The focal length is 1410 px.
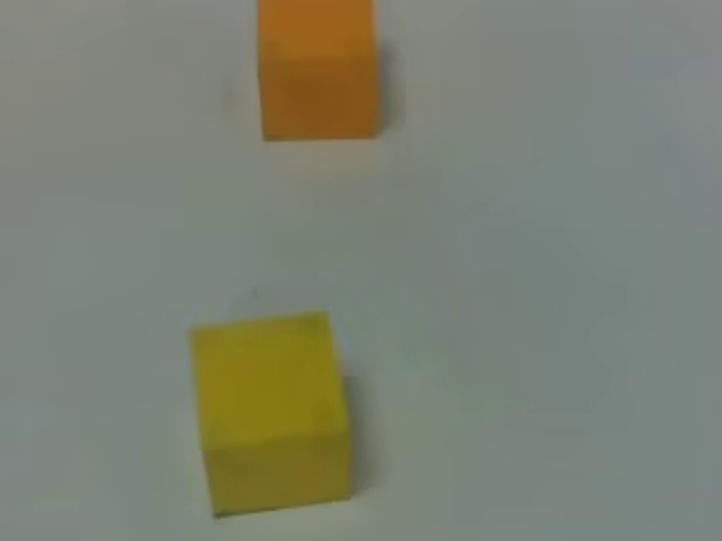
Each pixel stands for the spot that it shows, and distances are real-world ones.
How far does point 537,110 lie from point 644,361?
11.8 centimetres

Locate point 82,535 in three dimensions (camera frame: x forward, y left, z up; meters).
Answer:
(0.399, 0.079, -0.075)

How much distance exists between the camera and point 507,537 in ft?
1.32

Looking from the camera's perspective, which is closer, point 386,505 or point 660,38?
point 386,505

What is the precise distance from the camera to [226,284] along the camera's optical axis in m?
0.46

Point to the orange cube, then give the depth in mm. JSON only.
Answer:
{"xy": [316, 59], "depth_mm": 473}

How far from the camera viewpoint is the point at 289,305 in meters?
0.46

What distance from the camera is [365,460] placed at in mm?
419

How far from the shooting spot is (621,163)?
1.655 ft

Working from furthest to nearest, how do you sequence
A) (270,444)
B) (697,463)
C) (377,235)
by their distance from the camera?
(377,235) → (697,463) → (270,444)

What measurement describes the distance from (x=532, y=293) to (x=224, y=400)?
0.417 ft

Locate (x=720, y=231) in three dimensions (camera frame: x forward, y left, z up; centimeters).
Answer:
(48.4, -12.2, 1.3)

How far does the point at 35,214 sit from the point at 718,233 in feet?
0.76

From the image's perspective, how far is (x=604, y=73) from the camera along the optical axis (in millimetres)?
536

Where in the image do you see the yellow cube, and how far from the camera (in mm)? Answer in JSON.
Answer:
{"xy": [270, 412], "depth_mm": 380}

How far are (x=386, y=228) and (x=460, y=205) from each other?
2.8cm

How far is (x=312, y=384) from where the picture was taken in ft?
1.27

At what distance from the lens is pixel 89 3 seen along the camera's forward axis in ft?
1.82

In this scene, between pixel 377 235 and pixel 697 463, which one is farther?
pixel 377 235
